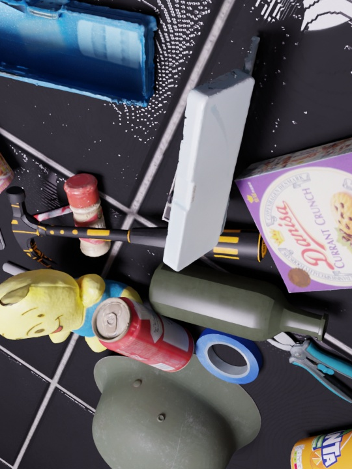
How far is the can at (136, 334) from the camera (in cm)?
77.7
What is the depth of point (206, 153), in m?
0.54
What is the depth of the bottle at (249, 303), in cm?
71.2
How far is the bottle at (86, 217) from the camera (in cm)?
76.3
